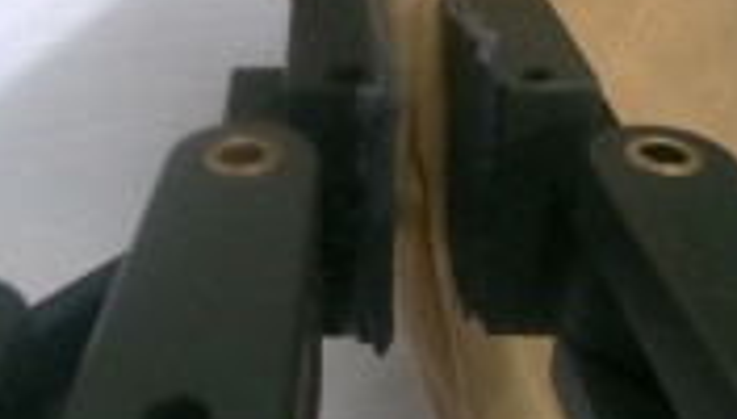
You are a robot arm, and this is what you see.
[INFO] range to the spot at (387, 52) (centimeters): 8.6
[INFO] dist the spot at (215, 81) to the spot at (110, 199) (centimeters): 3.6
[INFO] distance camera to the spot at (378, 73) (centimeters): 8.3
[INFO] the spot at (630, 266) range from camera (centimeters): 6.8
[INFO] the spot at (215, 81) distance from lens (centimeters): 20.1
